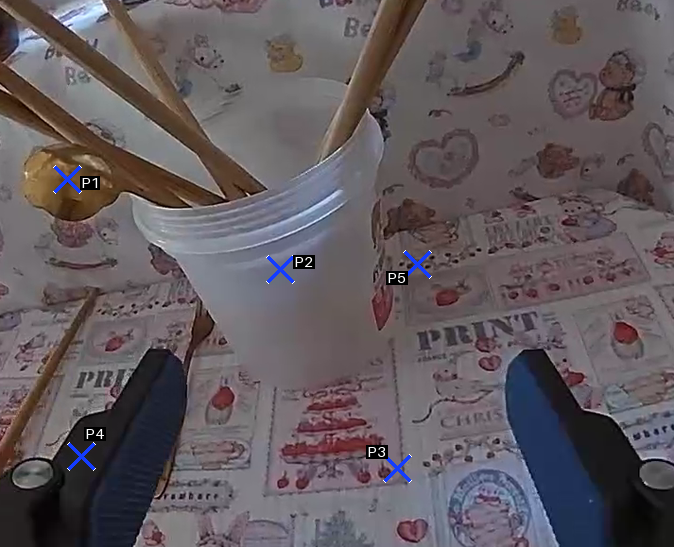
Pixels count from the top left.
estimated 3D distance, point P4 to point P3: 14.9 centimeters
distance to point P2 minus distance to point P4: 11.5 centimeters
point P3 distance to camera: 20.8 centimeters
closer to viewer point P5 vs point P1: Point P1
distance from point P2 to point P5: 11.0 centimeters
